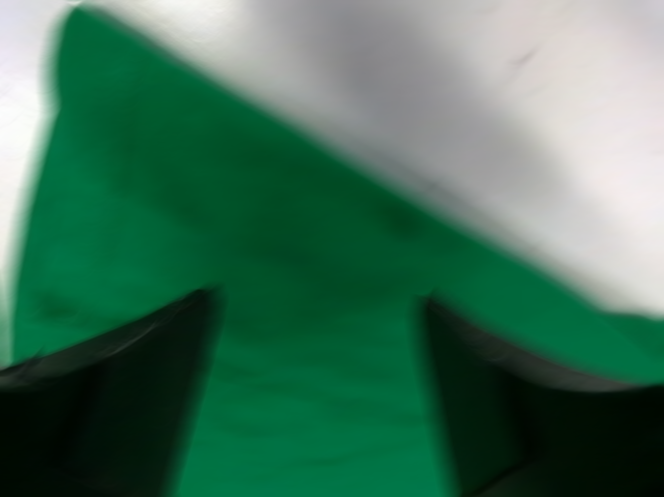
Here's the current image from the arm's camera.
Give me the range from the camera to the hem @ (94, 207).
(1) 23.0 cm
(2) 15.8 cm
2
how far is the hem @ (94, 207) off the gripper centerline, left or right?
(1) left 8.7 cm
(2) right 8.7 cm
1
